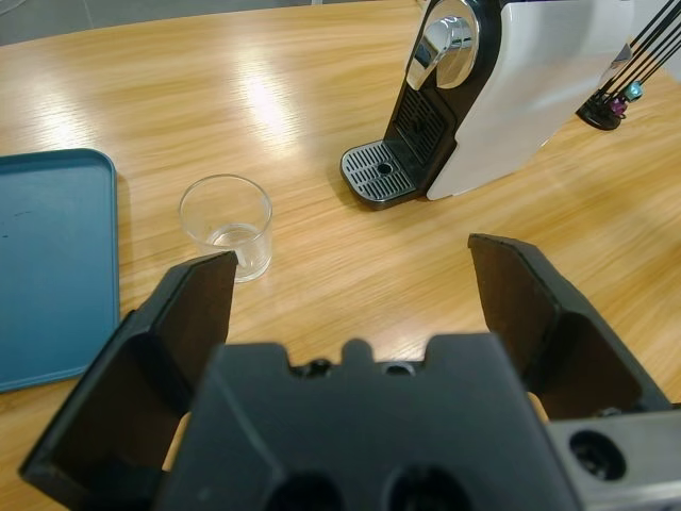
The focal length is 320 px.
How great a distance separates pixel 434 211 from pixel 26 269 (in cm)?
43.2

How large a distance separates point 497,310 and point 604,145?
2.097ft

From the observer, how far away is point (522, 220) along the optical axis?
432mm

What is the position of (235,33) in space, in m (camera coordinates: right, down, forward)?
(-0.167, -0.362, 0.468)

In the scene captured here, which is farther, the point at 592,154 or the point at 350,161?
the point at 592,154

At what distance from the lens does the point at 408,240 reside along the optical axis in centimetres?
38.1

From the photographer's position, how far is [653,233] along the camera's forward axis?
1.567ft

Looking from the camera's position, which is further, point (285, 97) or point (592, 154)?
point (592, 154)

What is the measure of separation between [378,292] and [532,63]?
0.240m

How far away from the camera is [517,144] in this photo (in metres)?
0.375

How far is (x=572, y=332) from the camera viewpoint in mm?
76

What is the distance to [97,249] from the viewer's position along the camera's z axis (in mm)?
300

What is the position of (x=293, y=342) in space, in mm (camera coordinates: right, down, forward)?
(-52, 64, 305)

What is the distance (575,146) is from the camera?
0.525 m

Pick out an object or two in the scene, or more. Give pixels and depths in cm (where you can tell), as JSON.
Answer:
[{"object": "glass", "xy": [226, 225]}, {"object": "drip tray", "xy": [380, 174], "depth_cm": 38.1}, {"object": "teal tray", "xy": [53, 266], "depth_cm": 28.6}]

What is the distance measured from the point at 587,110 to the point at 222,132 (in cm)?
61.8

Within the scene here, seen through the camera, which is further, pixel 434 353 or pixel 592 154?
pixel 592 154

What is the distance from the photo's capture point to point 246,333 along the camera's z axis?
29.9 cm
